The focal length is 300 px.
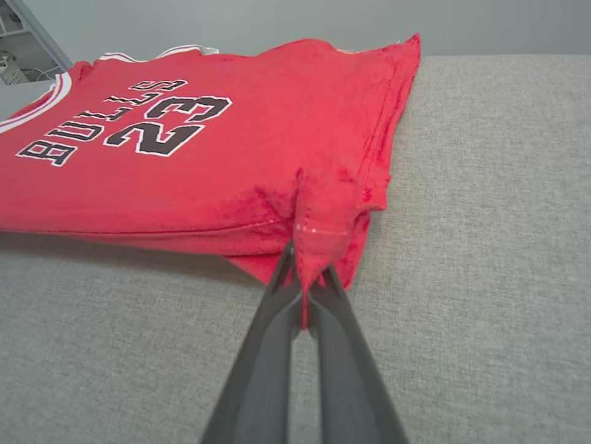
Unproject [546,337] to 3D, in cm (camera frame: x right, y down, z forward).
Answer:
(11.0, 5.0, 13.0)

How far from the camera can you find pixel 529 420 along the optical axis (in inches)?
4.56

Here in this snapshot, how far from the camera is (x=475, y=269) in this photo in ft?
0.49

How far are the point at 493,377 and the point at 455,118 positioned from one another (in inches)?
6.51

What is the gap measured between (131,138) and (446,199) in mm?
229

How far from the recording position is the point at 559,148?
0.601 feet

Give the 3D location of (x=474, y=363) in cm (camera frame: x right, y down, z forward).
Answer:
(7.7, 6.1, 12.9)

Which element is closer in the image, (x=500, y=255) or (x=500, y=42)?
(x=500, y=255)

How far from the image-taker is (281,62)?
292 mm

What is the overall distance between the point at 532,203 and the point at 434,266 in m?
0.07

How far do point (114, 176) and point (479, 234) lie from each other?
0.739ft

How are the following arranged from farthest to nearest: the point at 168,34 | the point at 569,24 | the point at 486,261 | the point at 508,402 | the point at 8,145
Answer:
the point at 168,34 > the point at 569,24 > the point at 8,145 > the point at 486,261 > the point at 508,402

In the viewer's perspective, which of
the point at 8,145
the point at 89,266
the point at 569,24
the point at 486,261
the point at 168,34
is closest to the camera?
the point at 486,261

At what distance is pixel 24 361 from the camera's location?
166 mm

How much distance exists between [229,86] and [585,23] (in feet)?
1.54

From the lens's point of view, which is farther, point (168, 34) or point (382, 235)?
point (168, 34)

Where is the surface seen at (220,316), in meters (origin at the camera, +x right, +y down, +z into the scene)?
(-0.039, 0.050, 0.159)

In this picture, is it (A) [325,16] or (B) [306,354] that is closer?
(B) [306,354]

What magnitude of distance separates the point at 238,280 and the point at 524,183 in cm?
17.3

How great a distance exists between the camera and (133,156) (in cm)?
21.4

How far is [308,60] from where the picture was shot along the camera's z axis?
0.28 meters

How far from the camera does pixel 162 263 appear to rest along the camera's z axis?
0.18 metres

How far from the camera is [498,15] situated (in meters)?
0.39
